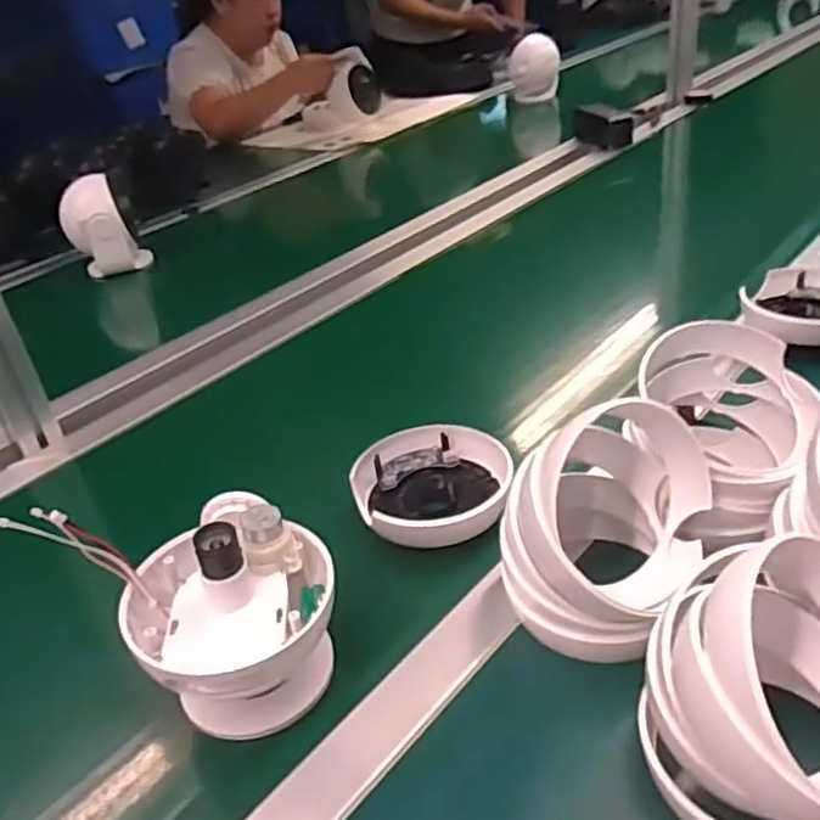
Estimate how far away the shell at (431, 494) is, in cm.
56.8
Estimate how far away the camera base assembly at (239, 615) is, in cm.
44.4
